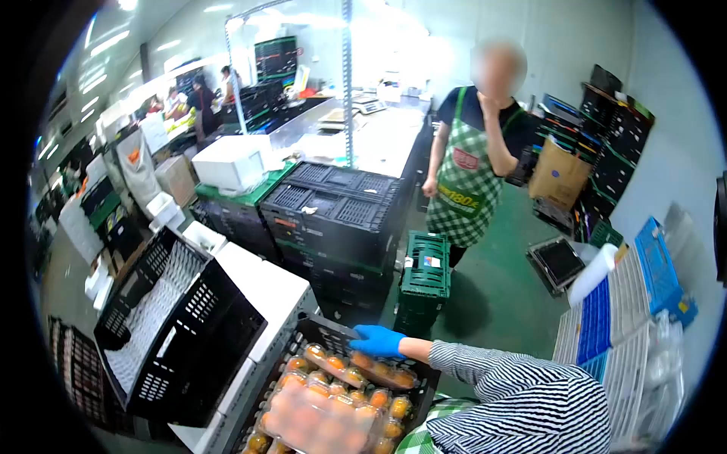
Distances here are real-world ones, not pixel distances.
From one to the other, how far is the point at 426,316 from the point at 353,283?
1.534ft

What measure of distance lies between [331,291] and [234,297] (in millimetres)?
834

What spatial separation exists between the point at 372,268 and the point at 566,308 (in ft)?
6.860

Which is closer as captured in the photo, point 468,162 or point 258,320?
point 258,320

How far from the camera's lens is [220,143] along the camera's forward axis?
111.6cm

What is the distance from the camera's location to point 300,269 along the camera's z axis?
141.9 centimetres

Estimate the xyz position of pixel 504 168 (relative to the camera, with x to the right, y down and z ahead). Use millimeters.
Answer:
(506, -245, 814)

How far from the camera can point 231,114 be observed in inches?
112.35

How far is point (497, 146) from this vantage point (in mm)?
770

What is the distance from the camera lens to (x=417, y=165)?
2402 mm

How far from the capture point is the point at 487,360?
12.26 inches

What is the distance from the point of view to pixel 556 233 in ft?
7.655

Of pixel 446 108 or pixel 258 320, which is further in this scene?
pixel 446 108

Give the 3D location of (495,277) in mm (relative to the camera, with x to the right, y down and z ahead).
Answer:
(1206, 500, 2152)

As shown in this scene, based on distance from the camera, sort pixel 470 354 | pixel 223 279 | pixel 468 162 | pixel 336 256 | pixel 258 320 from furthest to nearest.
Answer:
pixel 336 256 > pixel 468 162 > pixel 258 320 > pixel 223 279 > pixel 470 354

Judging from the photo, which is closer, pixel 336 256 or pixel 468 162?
pixel 468 162

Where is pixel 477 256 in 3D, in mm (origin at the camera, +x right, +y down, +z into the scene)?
(1053, 285, 2315)

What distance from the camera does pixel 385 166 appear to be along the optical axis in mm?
1378

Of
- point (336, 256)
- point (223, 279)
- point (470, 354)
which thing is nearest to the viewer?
point (470, 354)

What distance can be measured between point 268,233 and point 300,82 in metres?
3.598

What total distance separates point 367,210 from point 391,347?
673 millimetres

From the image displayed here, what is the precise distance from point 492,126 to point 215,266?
41.39 inches

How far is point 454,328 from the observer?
168.3cm
